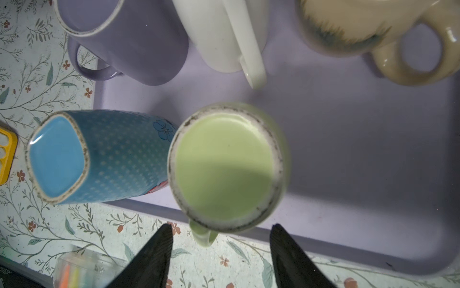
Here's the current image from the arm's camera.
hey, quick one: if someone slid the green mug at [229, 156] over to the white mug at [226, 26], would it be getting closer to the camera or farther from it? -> Farther.
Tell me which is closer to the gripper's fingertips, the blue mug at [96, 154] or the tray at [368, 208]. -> The blue mug.
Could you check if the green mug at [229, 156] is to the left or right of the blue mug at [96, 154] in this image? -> Right.
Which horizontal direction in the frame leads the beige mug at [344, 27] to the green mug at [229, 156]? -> Left.
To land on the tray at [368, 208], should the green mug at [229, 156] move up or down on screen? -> Down.
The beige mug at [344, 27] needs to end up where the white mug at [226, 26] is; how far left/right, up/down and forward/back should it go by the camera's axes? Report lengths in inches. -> Left by 3.2 in, then up by 0.1 in, then forward by 0.1 in.
